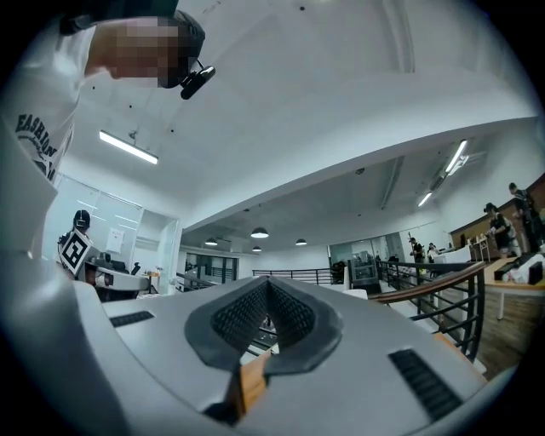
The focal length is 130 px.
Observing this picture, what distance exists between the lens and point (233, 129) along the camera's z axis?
7.713 ft

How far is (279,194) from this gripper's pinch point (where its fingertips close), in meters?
1.575

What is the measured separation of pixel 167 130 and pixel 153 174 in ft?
4.141

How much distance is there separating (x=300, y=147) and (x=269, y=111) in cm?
124.7

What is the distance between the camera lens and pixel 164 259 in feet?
9.448

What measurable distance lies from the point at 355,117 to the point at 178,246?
4.228 m

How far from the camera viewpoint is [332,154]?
1.197 metres

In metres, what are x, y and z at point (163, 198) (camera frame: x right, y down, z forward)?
(-2.756, -0.408, 2.763)

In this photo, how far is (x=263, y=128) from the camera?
2.227 metres

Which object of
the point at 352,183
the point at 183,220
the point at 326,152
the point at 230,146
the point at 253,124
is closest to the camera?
the point at 326,152

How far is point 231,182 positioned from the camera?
7.371 ft

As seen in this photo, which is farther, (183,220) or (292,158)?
(183,220)

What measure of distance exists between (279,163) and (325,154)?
60.9cm

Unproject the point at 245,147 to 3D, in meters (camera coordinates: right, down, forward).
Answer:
(-0.477, -1.328, 2.367)

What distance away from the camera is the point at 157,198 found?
2638 millimetres

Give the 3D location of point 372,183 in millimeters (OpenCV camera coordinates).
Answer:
(3311, -1004, 3451)

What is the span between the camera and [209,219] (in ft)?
7.963

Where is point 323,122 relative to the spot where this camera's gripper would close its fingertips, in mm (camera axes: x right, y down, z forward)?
(721, -1291, 1328)

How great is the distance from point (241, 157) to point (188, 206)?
2180 millimetres

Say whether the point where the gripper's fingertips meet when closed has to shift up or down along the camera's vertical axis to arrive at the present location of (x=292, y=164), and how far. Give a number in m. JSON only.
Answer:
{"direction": "up", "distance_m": 0.657}

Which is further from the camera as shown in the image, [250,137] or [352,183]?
[352,183]

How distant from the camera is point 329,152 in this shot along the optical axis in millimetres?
1227

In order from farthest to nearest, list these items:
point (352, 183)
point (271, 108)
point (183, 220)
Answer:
point (352, 183), point (183, 220), point (271, 108)

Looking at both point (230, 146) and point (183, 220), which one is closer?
point (230, 146)

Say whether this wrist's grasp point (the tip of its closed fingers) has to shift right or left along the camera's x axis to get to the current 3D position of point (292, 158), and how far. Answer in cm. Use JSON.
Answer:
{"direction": "right", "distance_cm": 29.2}

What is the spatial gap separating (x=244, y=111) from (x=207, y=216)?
2140mm

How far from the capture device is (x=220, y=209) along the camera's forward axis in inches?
84.09
